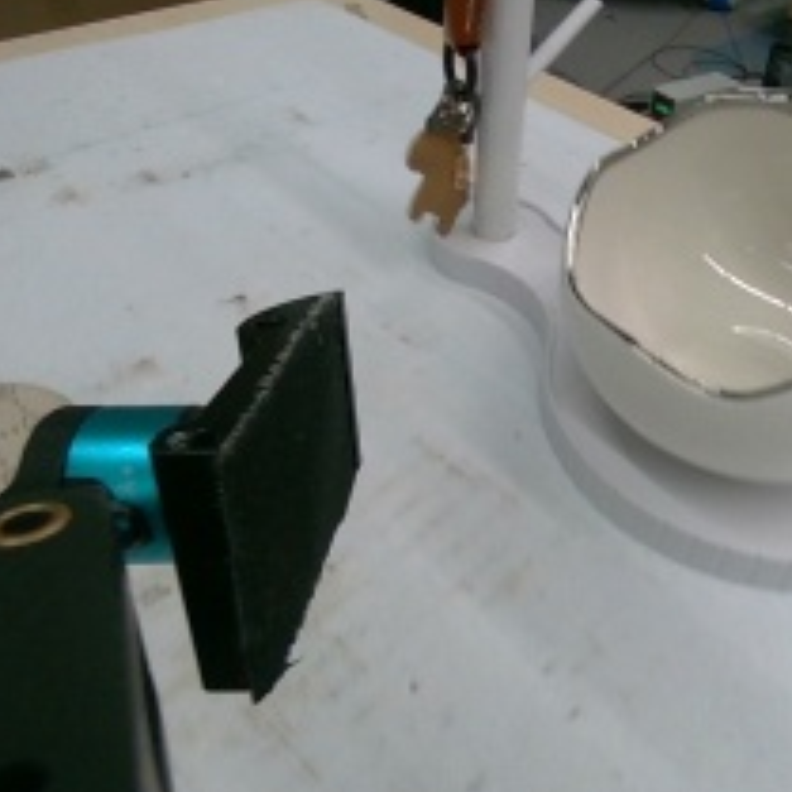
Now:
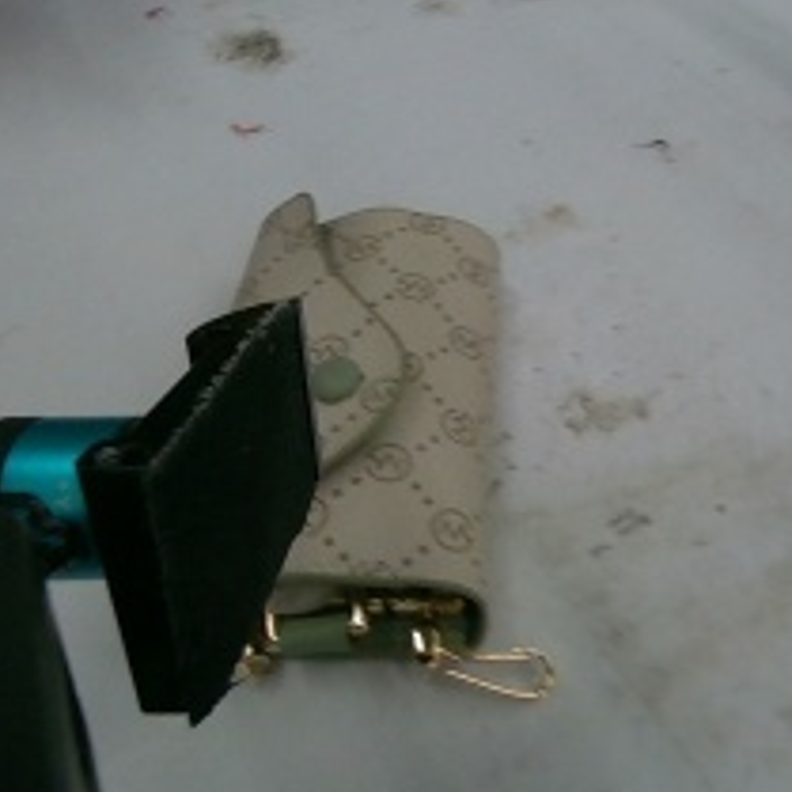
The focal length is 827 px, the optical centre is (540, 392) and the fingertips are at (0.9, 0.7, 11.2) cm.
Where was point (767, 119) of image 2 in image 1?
[332, 269]
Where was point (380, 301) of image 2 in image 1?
out of view
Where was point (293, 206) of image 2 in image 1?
out of view
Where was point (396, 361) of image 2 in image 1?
out of view
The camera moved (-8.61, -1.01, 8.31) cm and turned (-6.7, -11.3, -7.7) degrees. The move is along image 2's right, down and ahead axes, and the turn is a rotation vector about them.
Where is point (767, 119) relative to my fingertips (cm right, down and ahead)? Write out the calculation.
Same point in image 1: (332, 269)
Lens distortion: small
Corrected for the turn = (332, 269) rotated by (6.7, 11.3, 7.7) degrees = (520, 157)
Disparity in x = 520 - 767 = -247 px
Pixels from centre = 520 - 540 = -20 px
Depth = (focal length × move right - pixels from centre × move ahead) / disparity = (827 × (-8.61) - (-20) × 8.31) / (-247) = (-7120.47 - (-166.2)) / (-247) = -6954.27 / (-247) = 28.2 cm
Right of the camera = (x - centre x) × depth / focal length = (767 - 540) × 28.2 / 827 = 7.7 cm
Down from the camera = (y - centre y) × depth / focal length = (119 - 392) × 28.2 / 827 = -9.3 cm
Offset = (right, down, depth) - fingertips = (7.7, -9.3, 28.2) - (0.9, 0.7, 11.2) = (6.8, -10.0, 17.0) cm
Between the fingers? no
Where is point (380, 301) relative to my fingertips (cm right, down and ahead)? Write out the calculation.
Same point in image 1: out of view, so can't triangulate
Depth by eye ≈ 17.9 cm
Right of the camera = (x - centre x) × depth / focal length = (380 - 540) × 17.9 / 827 = -3.5 cm
Down from the camera = (y - centre y) × depth / focal length = (301 - 392) × 17.9 / 827 = -2.0 cm
Offset = (right, down, depth) - fingertips = (-3.5, -2.0, 17.9) - (0.9, 0.7, 11.2) = (-4.4, -2.7, 6.7) cm
Between the fingers? no
